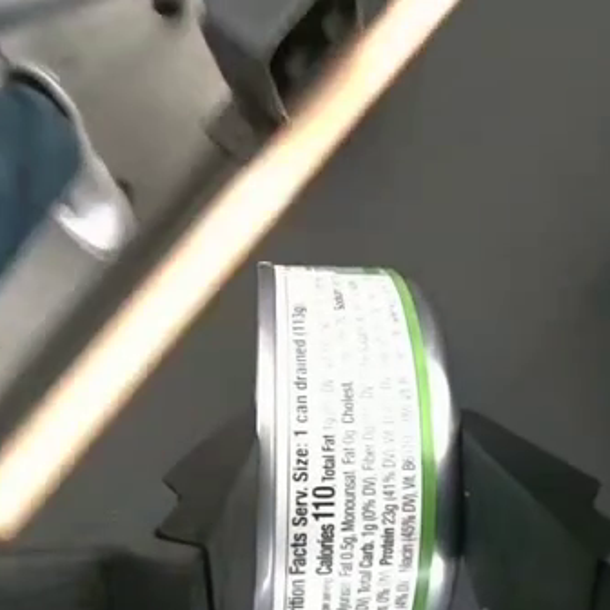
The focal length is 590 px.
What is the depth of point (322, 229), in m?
0.215
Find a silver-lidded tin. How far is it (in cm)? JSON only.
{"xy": [356, 552], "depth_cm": 8.6}
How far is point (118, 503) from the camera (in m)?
0.214
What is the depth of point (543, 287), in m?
0.206
